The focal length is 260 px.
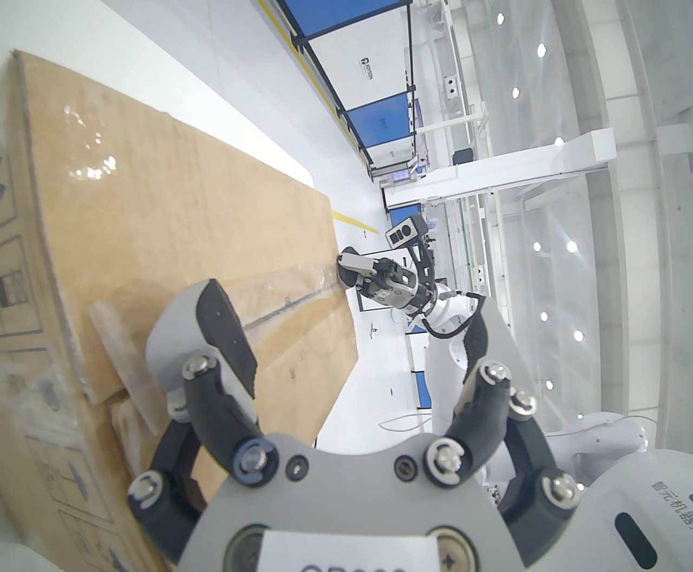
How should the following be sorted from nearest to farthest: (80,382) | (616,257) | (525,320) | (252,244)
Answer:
(80,382), (252,244), (616,257), (525,320)

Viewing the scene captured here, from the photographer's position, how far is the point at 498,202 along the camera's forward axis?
20.618ft

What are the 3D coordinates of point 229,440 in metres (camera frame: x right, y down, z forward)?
(-0.032, 0.040, 0.065)

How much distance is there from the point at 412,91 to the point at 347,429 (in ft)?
13.470

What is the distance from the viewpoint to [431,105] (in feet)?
17.841

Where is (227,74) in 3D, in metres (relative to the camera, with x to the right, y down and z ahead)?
(-0.710, -1.196, 1.389)

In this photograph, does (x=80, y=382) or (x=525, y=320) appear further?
(x=525, y=320)

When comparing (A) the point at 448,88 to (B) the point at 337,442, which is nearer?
(B) the point at 337,442

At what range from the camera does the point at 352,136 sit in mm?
4201

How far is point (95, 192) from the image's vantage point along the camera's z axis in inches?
3.61

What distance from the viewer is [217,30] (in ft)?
4.349

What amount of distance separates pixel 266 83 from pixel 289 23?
958mm

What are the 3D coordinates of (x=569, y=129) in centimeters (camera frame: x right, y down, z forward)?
(405.2, -293.4, 452.0)

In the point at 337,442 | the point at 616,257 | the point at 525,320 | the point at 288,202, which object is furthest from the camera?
the point at 525,320

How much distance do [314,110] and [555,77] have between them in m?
5.116

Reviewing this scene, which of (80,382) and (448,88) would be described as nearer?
(80,382)

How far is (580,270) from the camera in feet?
16.736

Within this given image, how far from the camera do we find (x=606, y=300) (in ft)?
15.514

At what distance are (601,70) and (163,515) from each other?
646.6 cm

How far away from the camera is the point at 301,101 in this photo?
237.6 cm

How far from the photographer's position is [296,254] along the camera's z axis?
0.250 meters

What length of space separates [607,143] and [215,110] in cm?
619.9

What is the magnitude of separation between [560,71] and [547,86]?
1.110ft
